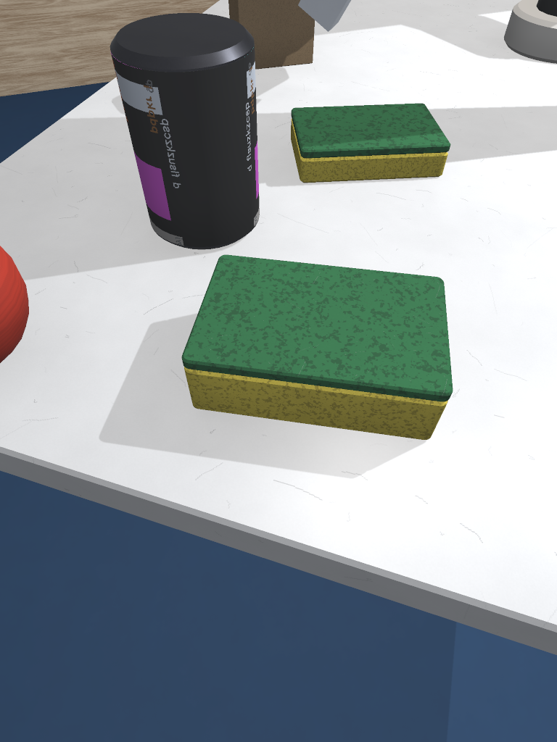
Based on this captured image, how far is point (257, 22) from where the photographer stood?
469 mm

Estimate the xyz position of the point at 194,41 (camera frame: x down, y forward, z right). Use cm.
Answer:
(-16.4, 23.9, -4.2)

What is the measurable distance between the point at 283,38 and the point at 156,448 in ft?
1.510

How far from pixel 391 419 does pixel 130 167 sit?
0.963 feet

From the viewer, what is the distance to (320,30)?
577 millimetres

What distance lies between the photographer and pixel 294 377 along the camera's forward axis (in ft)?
0.658

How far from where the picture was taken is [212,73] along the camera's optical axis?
0.762 ft

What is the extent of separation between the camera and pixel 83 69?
2.640 m

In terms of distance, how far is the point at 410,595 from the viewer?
194mm

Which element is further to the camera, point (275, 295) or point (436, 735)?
point (436, 735)

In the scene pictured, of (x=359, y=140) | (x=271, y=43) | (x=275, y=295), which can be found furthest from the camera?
(x=271, y=43)

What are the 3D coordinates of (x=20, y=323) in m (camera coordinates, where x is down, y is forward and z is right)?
(-0.023, 0.232, -0.124)

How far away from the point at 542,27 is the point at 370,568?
0.581 m

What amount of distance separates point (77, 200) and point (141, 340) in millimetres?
153

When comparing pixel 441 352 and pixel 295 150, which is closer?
pixel 441 352

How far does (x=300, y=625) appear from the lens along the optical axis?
994 millimetres

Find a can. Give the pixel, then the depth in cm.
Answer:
(192, 124), 24.7 cm

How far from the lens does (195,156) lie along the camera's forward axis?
260mm
